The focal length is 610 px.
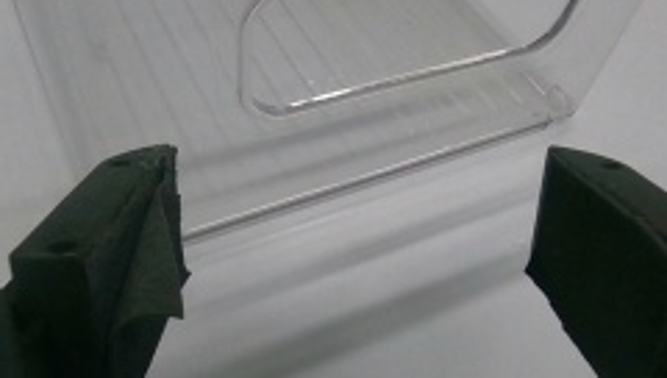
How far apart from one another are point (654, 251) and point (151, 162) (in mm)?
75

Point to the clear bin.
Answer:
(326, 20)

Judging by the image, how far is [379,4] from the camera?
0.742ft

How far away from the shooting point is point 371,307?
0.148m

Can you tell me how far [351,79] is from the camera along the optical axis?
7.80 inches

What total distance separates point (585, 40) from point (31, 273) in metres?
0.168

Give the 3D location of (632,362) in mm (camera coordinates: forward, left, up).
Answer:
(82, -41, -24)

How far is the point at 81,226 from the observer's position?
7.8 centimetres

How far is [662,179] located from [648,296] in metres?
0.128

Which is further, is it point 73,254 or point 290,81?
point 290,81

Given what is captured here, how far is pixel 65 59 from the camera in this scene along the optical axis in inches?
4.01

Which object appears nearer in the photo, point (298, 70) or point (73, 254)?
point (73, 254)

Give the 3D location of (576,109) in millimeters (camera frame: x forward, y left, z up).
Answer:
(205, -82, 26)

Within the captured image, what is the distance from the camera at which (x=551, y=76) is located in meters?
0.192

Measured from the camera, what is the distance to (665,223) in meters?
0.080

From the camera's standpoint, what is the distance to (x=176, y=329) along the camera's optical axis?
0.138 meters

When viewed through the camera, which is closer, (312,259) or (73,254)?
(73,254)
